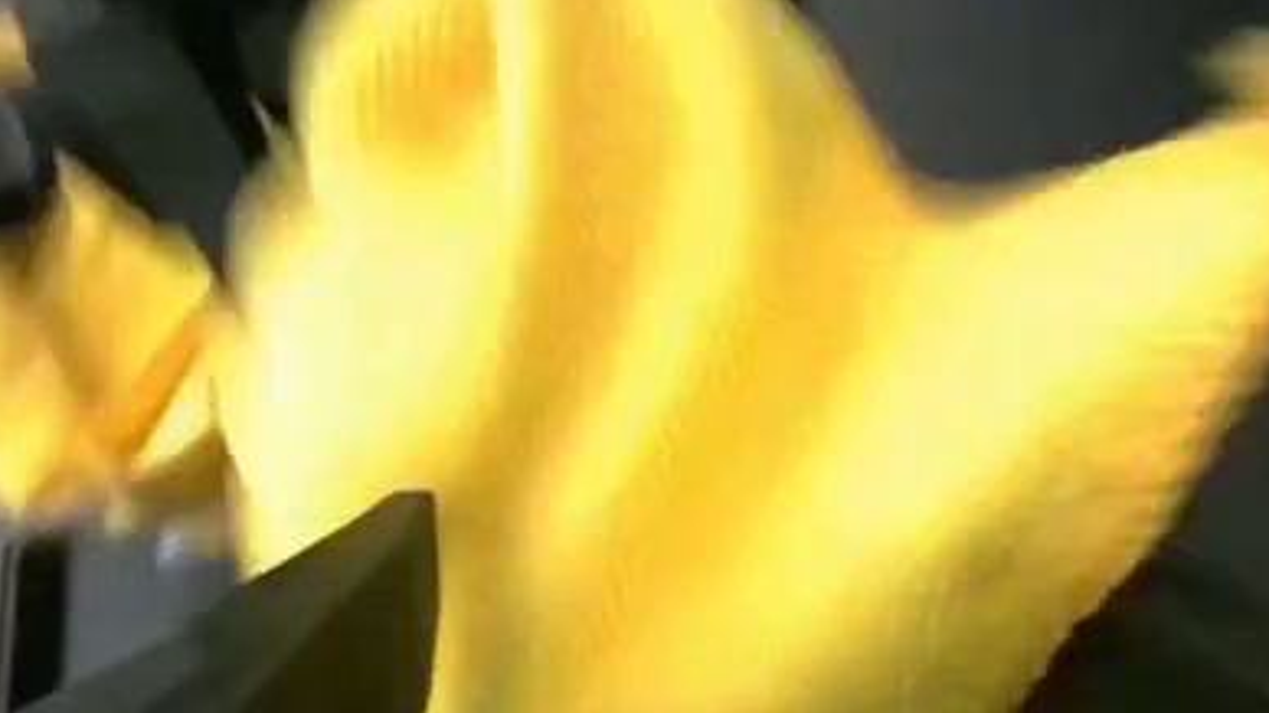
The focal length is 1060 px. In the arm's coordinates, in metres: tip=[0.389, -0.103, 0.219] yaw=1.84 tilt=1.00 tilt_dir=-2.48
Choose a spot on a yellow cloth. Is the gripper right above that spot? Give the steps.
Yellow cloth: pixel (802, 400)
Going straight down, the gripper lands at: (708, 558)
Gap right in the picture ≈ 0.014 m
Gap up in the picture ≈ 0.011 m
Picture right, in the arm's axes = (cos(yaw), sin(yaw)) = (cos(1.84), sin(1.84)) = (-0.266, 0.964)
Picture up, in the arm's axes = (-sin(yaw), cos(yaw)) = (-0.964, -0.266)
Move = gap right * picture right + gap up * picture up = 0.014 * (-0.266, 0.964) + 0.011 * (-0.964, -0.266) = (-0.014, 0.011) m
Target = tip + move = (0.389, -0.103) + (-0.014, 0.011) = (0.375, -0.092) m
Distance to move = sqrt((-0.014)^2 + 0.011^2) = 0.018 m
Lined up (within 0.02 m)? 0.018 < 0.02, so yes
